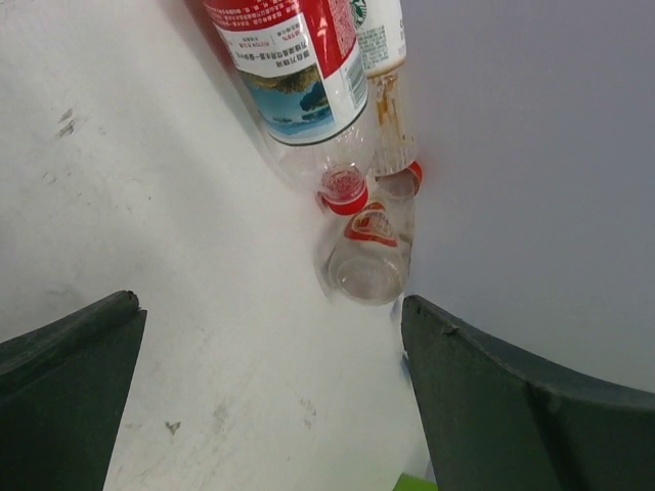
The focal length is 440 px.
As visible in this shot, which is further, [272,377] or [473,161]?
[473,161]

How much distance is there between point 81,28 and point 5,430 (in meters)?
0.15

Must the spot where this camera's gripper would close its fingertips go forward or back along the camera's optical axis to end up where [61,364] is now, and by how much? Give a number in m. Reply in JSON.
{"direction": "back", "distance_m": 0.058}

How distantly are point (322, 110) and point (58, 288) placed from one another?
14.5 cm

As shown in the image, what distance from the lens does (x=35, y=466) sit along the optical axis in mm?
81

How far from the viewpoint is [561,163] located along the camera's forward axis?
1.188ft

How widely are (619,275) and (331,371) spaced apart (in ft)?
0.90

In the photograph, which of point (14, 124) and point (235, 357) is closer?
point (14, 124)

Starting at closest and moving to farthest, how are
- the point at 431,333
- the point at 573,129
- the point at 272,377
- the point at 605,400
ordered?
the point at 605,400 → the point at 431,333 → the point at 272,377 → the point at 573,129

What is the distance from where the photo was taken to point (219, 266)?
24.0 centimetres

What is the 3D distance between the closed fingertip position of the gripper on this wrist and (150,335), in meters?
0.09

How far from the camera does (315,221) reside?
332 mm

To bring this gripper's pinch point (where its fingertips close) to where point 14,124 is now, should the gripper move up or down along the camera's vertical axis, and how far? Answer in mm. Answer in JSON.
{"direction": "up", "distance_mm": 60}

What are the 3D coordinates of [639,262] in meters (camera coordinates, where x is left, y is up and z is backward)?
(-0.265, -0.015, -0.402)

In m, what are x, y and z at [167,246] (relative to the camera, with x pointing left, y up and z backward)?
(0.076, 0.000, -0.204)

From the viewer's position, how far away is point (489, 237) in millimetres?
444

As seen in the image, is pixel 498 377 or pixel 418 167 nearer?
pixel 498 377

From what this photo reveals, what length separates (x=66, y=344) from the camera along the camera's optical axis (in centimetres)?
9.2

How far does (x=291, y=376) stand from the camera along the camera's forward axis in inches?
12.71

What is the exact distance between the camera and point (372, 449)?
1.654 feet

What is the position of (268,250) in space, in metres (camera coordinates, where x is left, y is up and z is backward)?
(0.038, -0.003, -0.281)

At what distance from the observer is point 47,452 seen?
85mm

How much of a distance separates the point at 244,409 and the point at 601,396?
0.24 m

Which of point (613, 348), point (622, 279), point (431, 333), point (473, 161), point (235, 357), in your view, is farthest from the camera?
point (613, 348)

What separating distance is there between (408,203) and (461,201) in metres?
0.06

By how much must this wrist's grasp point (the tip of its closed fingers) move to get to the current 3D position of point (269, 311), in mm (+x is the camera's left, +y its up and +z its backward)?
(18, -25, -140)

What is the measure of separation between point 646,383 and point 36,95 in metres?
0.61
